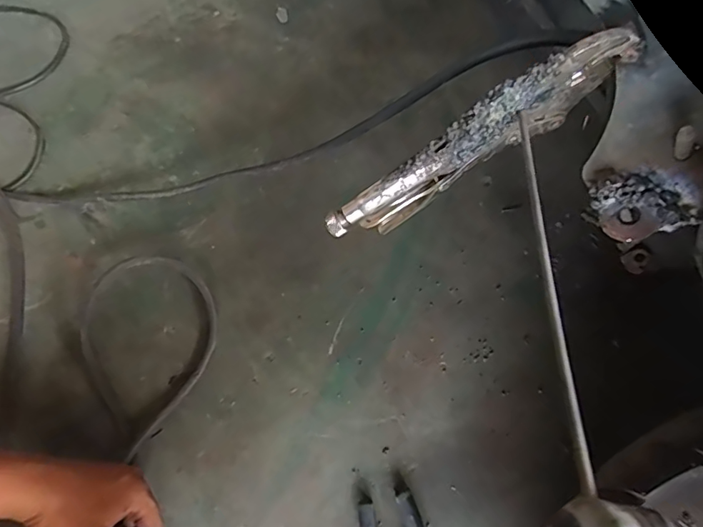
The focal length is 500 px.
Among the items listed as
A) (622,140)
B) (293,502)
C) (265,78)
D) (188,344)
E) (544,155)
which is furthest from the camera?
(265,78)

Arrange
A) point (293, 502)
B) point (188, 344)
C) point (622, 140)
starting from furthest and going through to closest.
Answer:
point (188, 344) > point (293, 502) > point (622, 140)

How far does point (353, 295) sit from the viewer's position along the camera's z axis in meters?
0.560

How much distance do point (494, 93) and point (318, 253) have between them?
320 millimetres

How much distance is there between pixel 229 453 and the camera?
19.83 inches

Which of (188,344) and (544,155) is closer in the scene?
(188,344)

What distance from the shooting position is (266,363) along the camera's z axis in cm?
53.5

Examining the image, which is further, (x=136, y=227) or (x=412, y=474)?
(x=136, y=227)

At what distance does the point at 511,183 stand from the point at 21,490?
0.557 metres

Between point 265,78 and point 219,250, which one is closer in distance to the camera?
point 219,250

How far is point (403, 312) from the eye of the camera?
55.0cm

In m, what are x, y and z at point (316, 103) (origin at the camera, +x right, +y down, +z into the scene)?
(-0.047, -0.214, 0.671)

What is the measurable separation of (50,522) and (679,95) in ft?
1.670

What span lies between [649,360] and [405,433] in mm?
261

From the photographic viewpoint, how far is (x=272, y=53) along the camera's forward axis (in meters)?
0.691

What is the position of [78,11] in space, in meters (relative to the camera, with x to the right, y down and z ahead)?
(-0.401, -0.369, 0.733)

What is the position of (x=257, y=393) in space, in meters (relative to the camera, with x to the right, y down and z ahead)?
(-0.098, 0.136, 0.523)

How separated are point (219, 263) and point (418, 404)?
27.3 cm

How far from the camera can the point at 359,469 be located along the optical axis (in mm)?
492

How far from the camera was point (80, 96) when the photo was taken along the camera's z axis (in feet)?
2.231

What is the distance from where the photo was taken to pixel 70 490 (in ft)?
1.269

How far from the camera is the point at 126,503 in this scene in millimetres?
411

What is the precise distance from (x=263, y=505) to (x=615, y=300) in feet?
1.376
